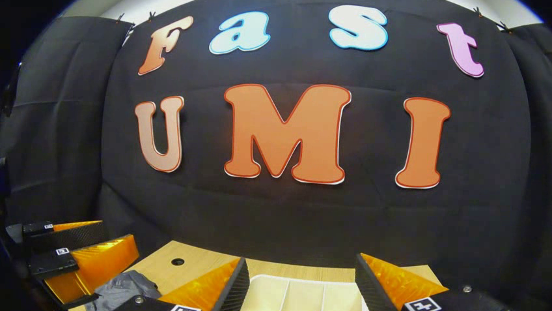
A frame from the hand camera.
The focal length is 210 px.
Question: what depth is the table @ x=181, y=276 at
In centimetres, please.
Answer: 57.8 centimetres from the camera.

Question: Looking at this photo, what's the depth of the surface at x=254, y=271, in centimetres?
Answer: The surface at x=254, y=271 sits about 65.4 centimetres away.

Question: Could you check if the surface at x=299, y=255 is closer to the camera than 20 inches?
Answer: no

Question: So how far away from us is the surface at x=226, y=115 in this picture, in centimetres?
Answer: About 64.0 centimetres.

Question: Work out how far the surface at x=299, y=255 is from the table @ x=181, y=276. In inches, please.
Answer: Around 17.9 inches.

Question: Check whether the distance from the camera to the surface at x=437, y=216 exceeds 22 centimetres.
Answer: yes

